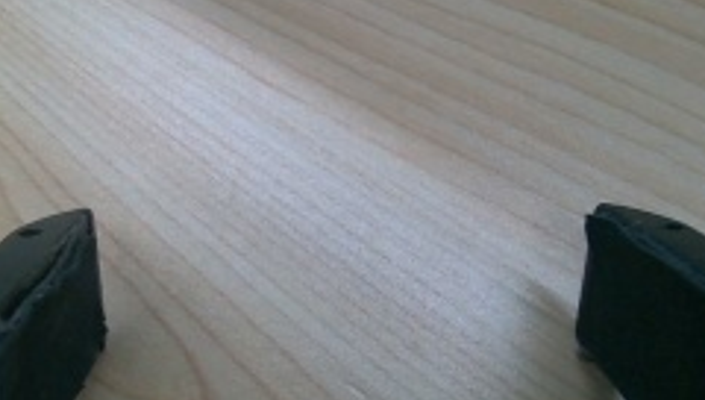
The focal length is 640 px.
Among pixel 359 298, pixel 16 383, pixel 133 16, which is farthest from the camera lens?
pixel 133 16

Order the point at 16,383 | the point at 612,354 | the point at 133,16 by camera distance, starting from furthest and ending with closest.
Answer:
the point at 133,16, the point at 612,354, the point at 16,383

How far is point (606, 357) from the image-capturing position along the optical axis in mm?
88

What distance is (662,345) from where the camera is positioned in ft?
0.247

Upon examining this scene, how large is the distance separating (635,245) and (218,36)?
0.088m

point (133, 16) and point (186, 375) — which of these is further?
point (133, 16)

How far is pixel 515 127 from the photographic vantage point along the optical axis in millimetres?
125

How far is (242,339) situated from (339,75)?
57 millimetres

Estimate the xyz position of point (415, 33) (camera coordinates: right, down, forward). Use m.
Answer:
(0.013, -0.035, 0.135)

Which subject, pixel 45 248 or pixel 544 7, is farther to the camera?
pixel 544 7

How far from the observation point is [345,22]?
13.5cm

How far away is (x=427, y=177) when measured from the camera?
11.8 centimetres

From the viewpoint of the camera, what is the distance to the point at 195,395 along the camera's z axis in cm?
9.4

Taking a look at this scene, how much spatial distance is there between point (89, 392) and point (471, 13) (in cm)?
10.5

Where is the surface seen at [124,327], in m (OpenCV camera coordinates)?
(-0.036, 0.020, 0.098)

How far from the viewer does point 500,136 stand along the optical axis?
0.124 m

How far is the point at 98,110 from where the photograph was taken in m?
0.117

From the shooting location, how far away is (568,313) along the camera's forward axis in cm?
10.7

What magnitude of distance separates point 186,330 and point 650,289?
0.213 feet

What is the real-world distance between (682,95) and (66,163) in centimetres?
11.9

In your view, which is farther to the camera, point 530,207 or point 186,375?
point 530,207

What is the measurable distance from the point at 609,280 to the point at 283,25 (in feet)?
0.269

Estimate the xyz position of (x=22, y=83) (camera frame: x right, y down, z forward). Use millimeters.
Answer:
(-64, -23, 118)
